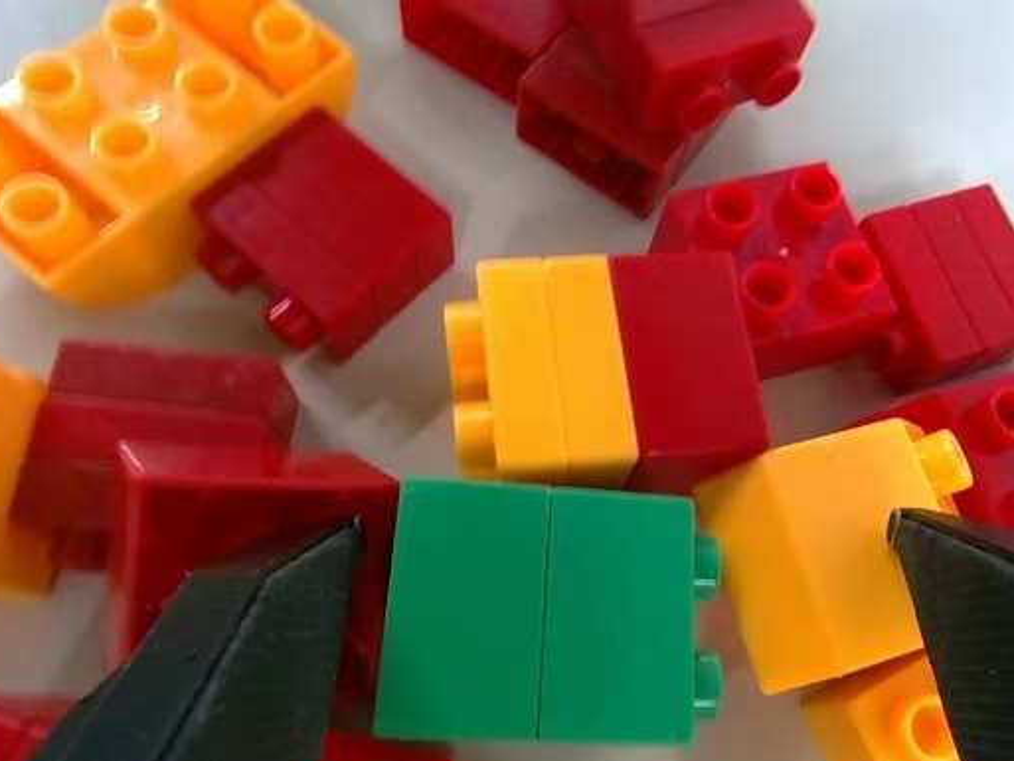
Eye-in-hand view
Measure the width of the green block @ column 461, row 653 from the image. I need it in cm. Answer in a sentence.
The green block @ column 461, row 653 has a width of 1.8 cm.
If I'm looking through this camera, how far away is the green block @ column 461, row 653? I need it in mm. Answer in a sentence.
The green block @ column 461, row 653 sits 92 mm from the camera.
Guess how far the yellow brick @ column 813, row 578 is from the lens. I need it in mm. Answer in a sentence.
From the lens, the yellow brick @ column 813, row 578 is about 103 mm away.
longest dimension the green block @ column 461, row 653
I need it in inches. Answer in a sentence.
The longest measurement of the green block @ column 461, row 653 is around 1.2 in.
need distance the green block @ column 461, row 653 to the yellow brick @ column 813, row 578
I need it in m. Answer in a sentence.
The yellow brick @ column 813, row 578 lies at a distance from the green block @ column 461, row 653 of about 0.047 m.
